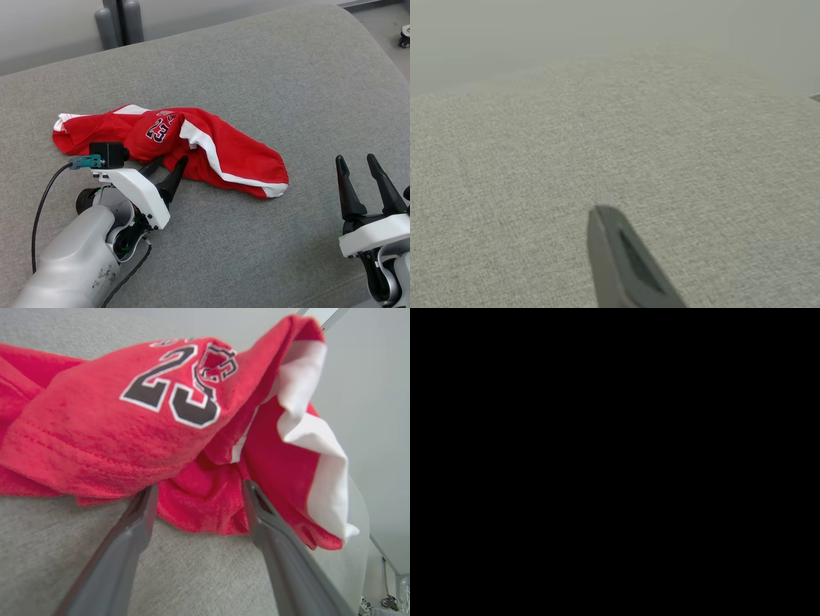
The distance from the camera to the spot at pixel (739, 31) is 855 mm.
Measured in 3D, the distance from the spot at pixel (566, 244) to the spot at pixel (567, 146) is 91 mm.
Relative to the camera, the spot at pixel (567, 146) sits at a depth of 330 mm.
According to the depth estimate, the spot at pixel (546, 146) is 331 mm from the camera.
